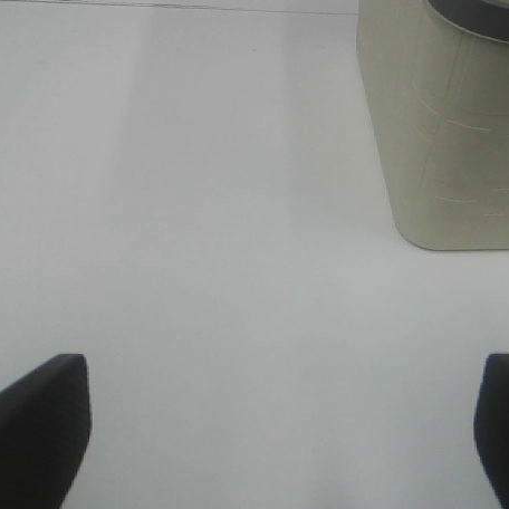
(1) For the fingertips to meet the beige bin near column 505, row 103, what sideways, vertical and forward/back shift is required?
A. 0.135 m to the left, 0.034 m up and 0.235 m forward
B. 0.135 m to the right, 0.034 m up and 0.235 m forward
C. 0.135 m to the left, 0.034 m down and 0.235 m forward
D. 0.135 m to the right, 0.034 m down and 0.235 m forward
Solution: B
